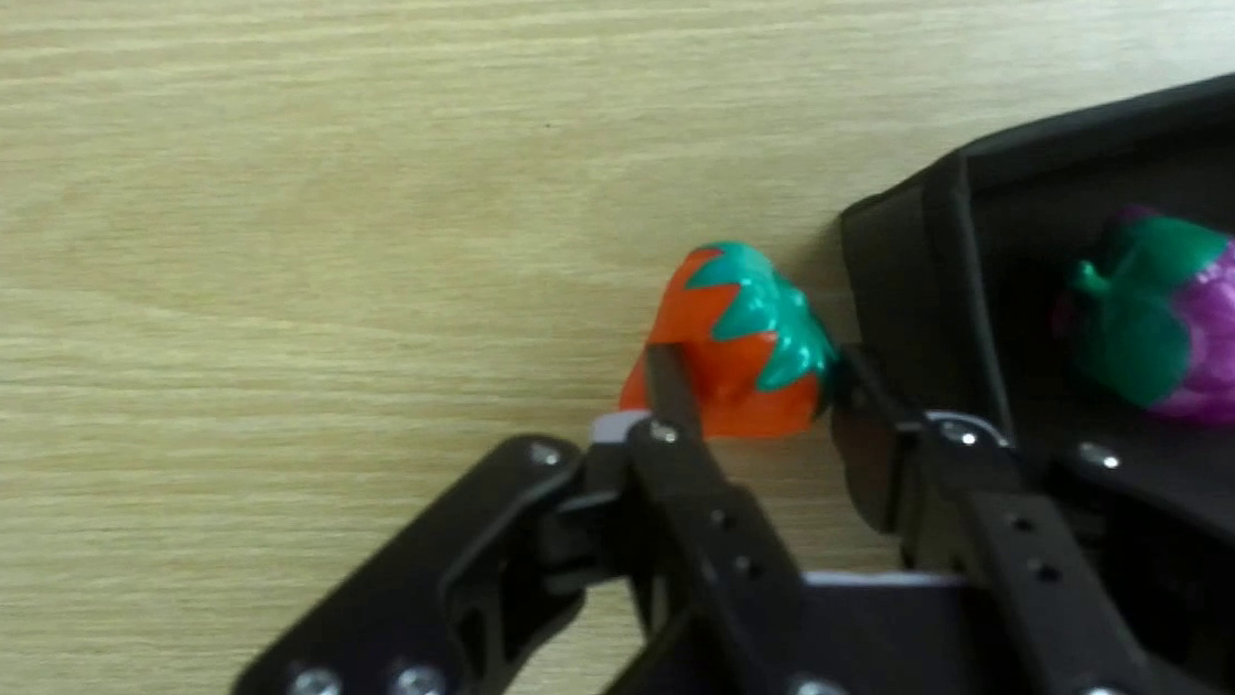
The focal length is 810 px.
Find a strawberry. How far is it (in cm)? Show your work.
Location: (737, 338)
Endpoints: (687, 256), (795, 431)
Size in the image = √((795 − 687)² + (431 − 256)²) = 206 px
Actual size ≈ 4.5 cm
Distance from the camera = focal length × actual size / size in the image = 810 × 4.5 / 206 = 17.7 cm
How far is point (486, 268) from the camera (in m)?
0.22
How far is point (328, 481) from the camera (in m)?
0.22
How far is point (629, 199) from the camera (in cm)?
22.4
